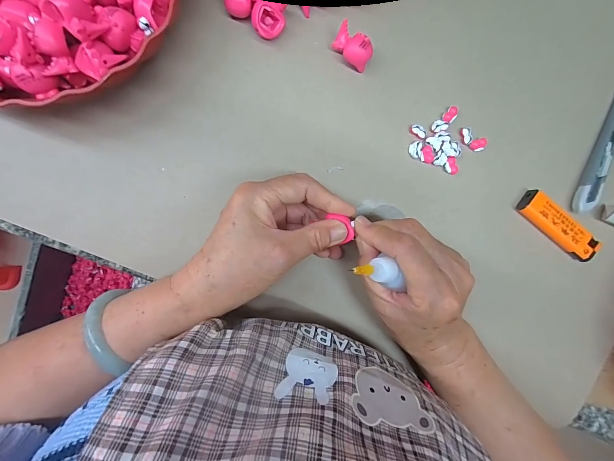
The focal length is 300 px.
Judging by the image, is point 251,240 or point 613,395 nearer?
point 251,240

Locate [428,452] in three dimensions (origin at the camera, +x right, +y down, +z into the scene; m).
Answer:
(0.063, 0.115, 0.156)

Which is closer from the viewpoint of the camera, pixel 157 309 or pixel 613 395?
pixel 157 309

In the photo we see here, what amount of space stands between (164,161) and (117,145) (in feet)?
0.13

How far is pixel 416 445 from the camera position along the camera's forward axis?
15.8 centimetres

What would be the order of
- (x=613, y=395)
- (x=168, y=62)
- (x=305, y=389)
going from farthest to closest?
(x=613, y=395), (x=168, y=62), (x=305, y=389)

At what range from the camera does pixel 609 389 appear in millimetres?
301

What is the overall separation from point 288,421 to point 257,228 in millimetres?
108

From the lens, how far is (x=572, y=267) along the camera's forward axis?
0.927ft

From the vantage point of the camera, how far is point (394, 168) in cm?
26.5

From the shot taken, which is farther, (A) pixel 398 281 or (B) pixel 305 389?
(A) pixel 398 281

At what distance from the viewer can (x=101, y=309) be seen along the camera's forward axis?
0.678 feet

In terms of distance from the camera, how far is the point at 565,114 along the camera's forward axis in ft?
0.93

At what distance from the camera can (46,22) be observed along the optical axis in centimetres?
19.4

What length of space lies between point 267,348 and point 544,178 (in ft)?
0.97

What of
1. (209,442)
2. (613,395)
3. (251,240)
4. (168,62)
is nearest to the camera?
(209,442)

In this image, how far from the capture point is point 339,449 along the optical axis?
0.455 feet

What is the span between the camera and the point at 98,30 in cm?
19.3

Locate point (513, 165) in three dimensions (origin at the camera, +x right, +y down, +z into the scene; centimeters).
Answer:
(19.8, -6.2, 28.7)

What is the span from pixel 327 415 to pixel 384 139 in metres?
0.21

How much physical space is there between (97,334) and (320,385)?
147 mm

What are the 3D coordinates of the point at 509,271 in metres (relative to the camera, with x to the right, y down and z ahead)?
(0.190, 0.038, 0.281)

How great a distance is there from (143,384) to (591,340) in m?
0.39
